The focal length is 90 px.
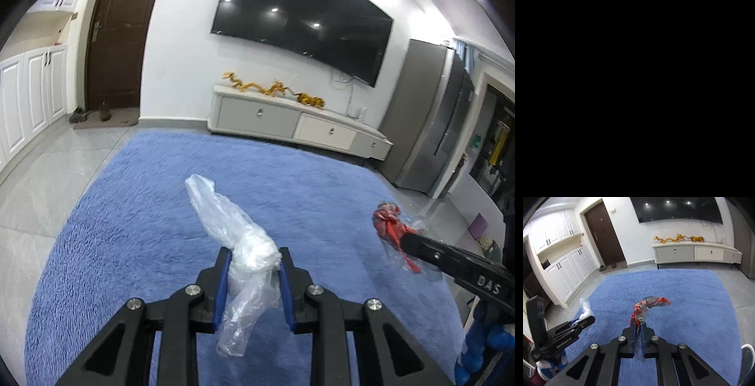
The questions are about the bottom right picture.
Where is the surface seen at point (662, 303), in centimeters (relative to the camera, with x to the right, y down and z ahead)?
(4.1, 0.8, 14.5)

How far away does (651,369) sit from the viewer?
128 millimetres

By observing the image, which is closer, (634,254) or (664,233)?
(664,233)

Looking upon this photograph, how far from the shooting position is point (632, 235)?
4.202 ft

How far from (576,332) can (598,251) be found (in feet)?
8.641

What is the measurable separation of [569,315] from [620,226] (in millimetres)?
1780

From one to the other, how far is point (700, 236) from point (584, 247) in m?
2.598

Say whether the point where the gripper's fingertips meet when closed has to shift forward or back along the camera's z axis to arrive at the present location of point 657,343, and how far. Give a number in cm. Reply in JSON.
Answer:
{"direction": "back", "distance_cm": 5.8}

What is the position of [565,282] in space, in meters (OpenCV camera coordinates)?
(-1.499, -0.315, 1.381)

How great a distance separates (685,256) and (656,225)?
695 mm

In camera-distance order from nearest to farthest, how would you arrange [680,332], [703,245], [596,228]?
[680,332]
[703,245]
[596,228]

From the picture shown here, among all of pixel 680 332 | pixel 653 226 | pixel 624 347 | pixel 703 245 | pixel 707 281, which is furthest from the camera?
pixel 653 226

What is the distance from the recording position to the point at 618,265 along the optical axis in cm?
209.6

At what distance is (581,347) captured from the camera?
199mm

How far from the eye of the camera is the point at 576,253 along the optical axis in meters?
1.584

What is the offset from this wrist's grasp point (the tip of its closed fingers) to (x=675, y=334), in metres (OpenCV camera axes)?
(0.081, 0.041, 0.040)

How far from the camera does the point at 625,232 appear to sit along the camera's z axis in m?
1.251

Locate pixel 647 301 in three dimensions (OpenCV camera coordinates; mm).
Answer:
(16, 5, 144)

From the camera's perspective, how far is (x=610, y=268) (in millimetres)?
2155

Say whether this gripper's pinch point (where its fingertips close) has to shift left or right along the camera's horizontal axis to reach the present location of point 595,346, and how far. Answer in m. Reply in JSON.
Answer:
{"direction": "left", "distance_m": 0.038}

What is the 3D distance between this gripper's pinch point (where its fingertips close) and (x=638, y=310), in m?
0.017

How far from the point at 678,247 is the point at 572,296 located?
7.216ft

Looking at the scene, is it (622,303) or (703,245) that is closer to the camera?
(622,303)

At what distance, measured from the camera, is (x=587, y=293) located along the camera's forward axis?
158.7 cm

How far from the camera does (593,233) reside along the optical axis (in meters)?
1.772

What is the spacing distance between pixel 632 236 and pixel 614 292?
140.9 centimetres
